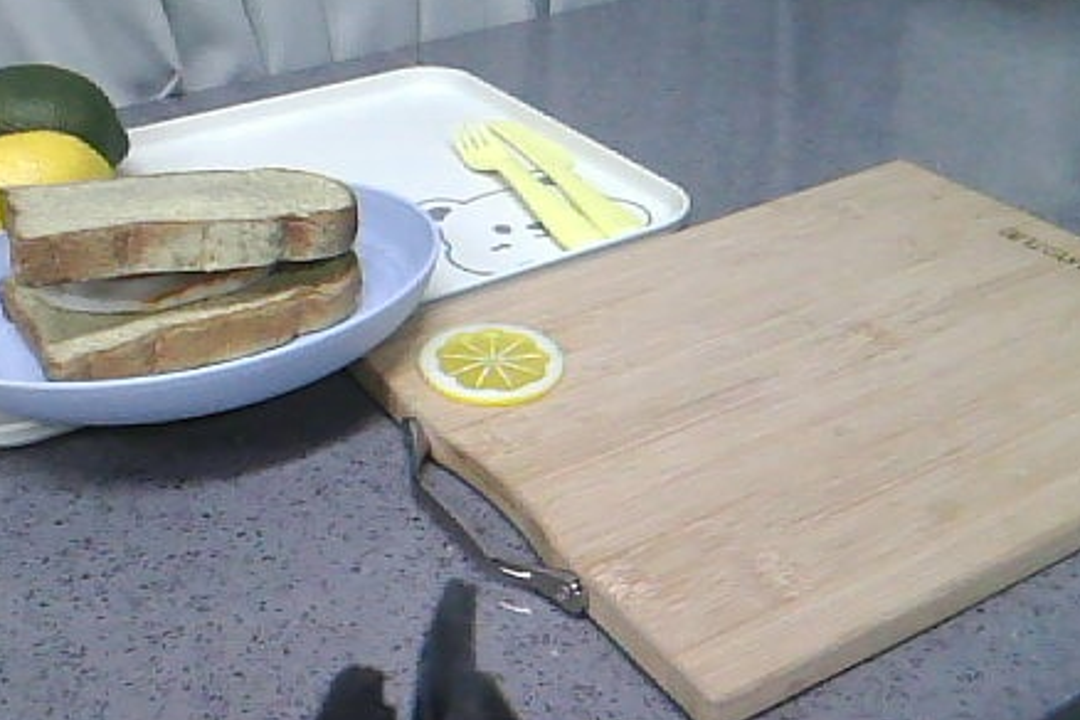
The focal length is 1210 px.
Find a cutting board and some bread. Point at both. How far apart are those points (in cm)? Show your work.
Cutting board: pixel (849, 400), depth ≈ 47.7 cm
Bread: pixel (196, 220), depth ≈ 45.5 cm
Gap across the image ≈ 26.1 cm
Depth gap = 47.7 − 45.5 = 2.2 cm
Total distance = √(gap across the image² + depth gap²) = √(26.1² + 2.2²) = 26.2 cm
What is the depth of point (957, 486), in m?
0.432
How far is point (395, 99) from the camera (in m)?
0.771
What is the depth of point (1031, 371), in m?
0.483
